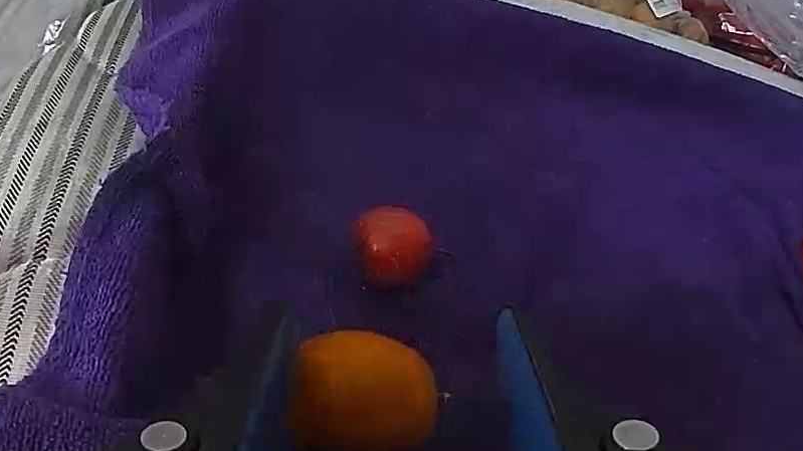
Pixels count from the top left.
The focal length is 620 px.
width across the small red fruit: 0.021 meters
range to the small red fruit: 0.165 meters
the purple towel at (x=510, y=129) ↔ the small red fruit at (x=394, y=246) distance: 0.096 meters
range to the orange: 0.123 meters
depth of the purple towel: 0.242 meters
